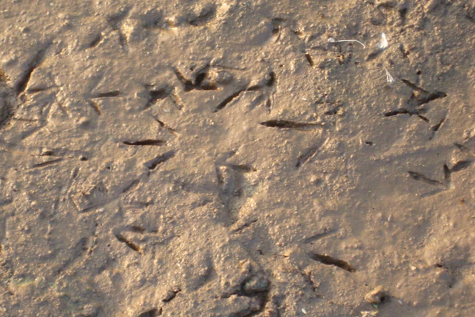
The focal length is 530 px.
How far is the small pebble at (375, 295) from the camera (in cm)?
226.8
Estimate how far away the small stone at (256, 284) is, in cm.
229.9
